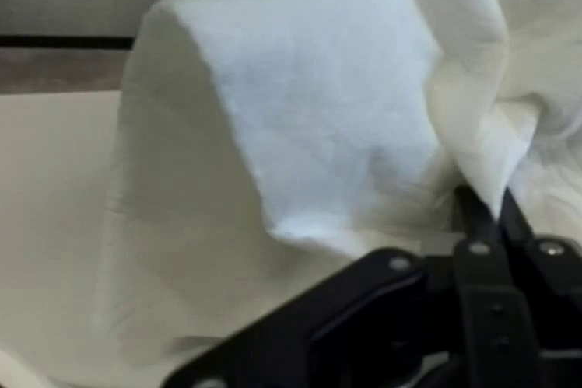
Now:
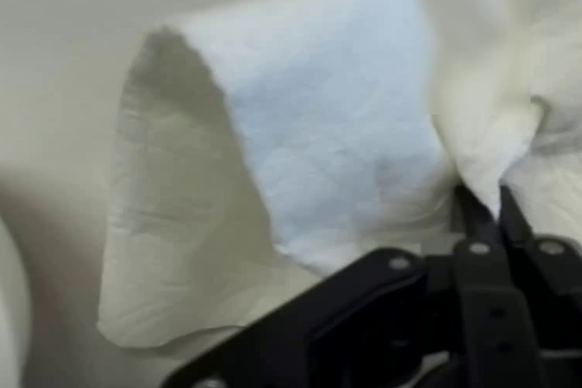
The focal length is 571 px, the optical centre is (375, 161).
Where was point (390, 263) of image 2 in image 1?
on the gripper
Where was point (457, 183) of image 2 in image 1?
moved
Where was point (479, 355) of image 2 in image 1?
on the gripper
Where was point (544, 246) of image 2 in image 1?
on the gripper
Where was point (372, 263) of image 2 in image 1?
on the gripper
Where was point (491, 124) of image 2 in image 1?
moved
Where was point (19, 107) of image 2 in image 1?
out of view
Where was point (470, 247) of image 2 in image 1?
on the gripper
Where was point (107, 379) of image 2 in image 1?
out of view
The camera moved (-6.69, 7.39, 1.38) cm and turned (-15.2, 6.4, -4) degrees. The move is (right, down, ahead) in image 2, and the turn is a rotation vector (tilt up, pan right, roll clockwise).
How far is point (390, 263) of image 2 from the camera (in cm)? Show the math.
Same point in image 1: it moves with the camera, so can't triangulate
Estimated depth ≈ 11.9 cm
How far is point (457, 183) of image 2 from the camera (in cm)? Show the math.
Same point in image 1: it moved, so can't triangulate
Estimated depth ≈ 16.1 cm
